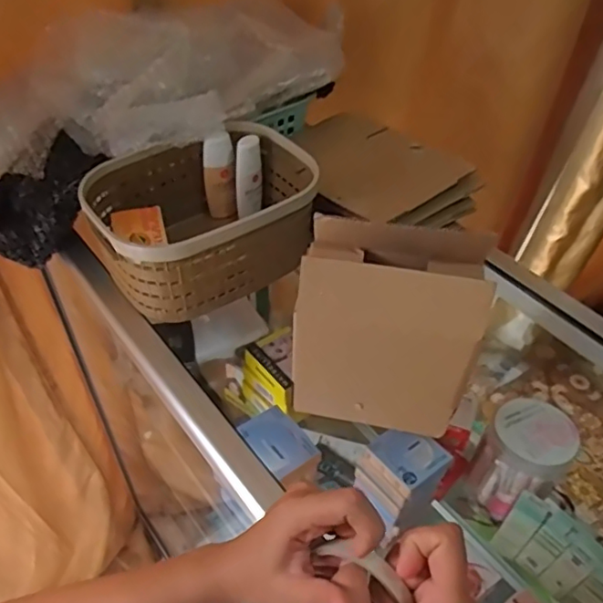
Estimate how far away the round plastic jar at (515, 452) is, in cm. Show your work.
Endpoints: (550, 403), (490, 522)
Physical span ≈ 15.1 cm
Span in the image = √((550 − 490)² + (522 − 403)²) = 133 px
Focal length ≈ 580 px
Distance = focal length × physical span / span in the image = 580 × 15.1 / 133 = 65.8 cm
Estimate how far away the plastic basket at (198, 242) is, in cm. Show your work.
Endpoints: (83, 240), (319, 168)
Physical span ≈ 25.6 cm
Span in the image = √((319 − 83)² + (240 − 168)²) = 247 px
Distance = focal length × physical span / span in the image = 580 × 25.6 / 247 = 60.1 cm
